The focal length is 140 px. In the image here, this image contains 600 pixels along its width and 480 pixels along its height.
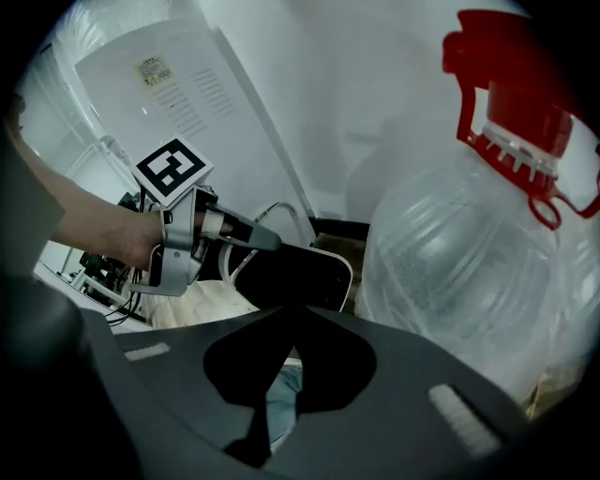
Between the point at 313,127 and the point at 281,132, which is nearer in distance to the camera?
the point at 313,127

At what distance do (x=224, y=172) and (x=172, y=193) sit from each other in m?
0.183

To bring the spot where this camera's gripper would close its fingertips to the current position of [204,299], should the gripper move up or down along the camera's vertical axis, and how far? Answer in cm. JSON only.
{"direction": "down", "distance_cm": 24.0}

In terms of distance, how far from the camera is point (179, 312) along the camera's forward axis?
590 mm

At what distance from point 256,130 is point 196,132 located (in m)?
0.133

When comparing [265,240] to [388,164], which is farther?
[388,164]

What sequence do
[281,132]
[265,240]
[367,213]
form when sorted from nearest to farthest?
[265,240] < [281,132] < [367,213]

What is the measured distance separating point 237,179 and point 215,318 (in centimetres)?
58.7

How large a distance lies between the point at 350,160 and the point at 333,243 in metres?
0.328

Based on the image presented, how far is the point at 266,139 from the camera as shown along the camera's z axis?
0.294 meters

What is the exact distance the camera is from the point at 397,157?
236mm

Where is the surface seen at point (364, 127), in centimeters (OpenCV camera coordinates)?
(12.4, -21.8, 22.3)

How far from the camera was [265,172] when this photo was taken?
32.2 centimetres

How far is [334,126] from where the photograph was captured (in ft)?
0.808

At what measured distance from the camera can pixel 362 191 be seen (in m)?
0.357

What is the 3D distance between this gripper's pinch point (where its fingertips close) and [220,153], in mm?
292

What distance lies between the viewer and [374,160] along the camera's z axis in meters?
0.271

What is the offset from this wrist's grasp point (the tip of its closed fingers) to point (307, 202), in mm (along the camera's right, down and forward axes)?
(30, -181, 389)

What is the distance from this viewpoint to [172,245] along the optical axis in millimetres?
105

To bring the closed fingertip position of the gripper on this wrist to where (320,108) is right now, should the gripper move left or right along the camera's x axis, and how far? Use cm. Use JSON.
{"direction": "right", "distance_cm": 4.5}

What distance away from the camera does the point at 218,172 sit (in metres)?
0.239

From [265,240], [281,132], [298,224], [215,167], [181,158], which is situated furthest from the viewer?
[298,224]

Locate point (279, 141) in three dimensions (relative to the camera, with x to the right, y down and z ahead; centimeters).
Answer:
(-5.6, -25.6, 32.5)

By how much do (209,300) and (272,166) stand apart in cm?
63.4

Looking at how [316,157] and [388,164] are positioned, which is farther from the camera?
[316,157]

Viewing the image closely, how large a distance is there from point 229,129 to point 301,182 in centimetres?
25.4

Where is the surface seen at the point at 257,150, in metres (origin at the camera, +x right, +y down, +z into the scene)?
(-0.101, -0.203, 0.286)
